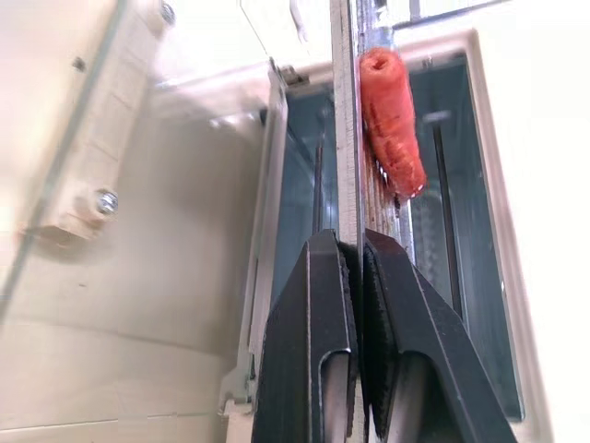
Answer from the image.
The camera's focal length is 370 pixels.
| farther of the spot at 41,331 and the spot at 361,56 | The spot at 41,331 |
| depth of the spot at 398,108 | 0.108 meters |
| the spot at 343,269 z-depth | 0.072 meters |
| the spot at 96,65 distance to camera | 0.189 meters |
